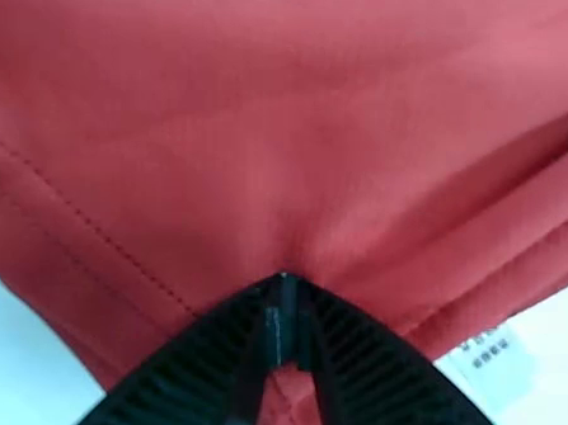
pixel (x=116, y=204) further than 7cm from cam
yes
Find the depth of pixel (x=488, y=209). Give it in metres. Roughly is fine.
Close to 0.13m.
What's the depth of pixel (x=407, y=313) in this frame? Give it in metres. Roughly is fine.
Estimated at 0.13m.
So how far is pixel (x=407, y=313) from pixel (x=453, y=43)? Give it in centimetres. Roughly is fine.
Just about 6cm.
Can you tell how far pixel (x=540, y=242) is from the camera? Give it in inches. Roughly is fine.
Close to 5in.
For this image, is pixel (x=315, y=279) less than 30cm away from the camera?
yes
